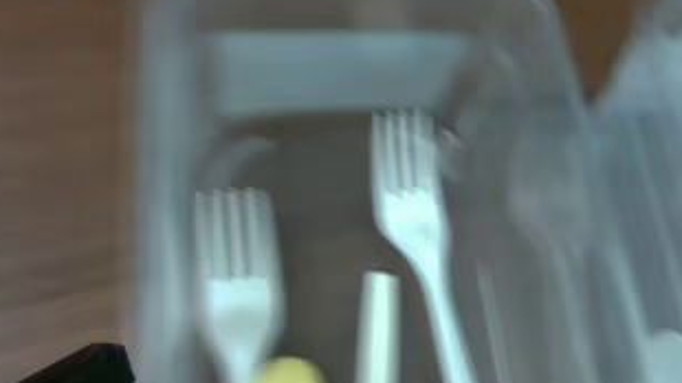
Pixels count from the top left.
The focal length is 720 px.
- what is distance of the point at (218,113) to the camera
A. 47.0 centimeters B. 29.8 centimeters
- B.
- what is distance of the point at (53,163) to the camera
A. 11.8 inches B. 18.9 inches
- A.
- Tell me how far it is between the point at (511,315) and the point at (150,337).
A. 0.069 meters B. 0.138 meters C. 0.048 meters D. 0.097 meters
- B.
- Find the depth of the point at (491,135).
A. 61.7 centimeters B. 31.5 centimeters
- B.
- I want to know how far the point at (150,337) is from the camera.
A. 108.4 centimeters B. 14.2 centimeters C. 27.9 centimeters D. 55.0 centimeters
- C.
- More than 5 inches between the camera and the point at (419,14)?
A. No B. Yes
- B.
